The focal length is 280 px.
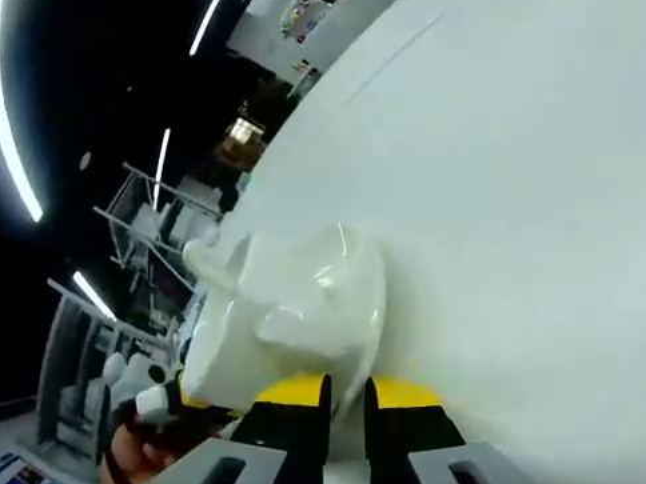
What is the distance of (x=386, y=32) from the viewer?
467mm

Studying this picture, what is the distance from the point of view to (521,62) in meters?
0.119

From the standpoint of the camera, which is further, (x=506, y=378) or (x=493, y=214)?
(x=493, y=214)

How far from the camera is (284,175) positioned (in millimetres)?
556

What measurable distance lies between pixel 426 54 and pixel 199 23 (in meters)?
4.385

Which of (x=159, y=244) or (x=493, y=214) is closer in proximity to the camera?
(x=493, y=214)

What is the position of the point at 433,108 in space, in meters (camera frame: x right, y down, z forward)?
(0.084, -0.104, 0.190)

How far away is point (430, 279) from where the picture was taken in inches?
4.97

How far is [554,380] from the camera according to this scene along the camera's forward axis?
0.057m

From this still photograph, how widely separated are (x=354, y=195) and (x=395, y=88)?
0.469 feet

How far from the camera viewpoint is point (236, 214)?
106.3 centimetres

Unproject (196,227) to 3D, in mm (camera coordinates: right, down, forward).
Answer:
(-1275, -148, 2647)

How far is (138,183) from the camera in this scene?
255.9 cm

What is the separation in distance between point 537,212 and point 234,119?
5.837 m

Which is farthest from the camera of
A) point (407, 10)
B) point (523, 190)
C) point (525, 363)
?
point (407, 10)

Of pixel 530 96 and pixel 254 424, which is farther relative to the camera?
pixel 530 96

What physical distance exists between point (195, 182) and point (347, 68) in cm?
544.2

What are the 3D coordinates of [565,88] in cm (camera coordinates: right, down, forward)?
(12.0, -7.9, 8.6)

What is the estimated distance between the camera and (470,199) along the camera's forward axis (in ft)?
0.407

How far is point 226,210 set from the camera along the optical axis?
139.8cm

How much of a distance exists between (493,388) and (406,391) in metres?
0.032

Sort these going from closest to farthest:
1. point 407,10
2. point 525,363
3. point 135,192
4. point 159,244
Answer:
1. point 525,363
2. point 407,10
3. point 159,244
4. point 135,192

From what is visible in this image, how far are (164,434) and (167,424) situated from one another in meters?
0.016
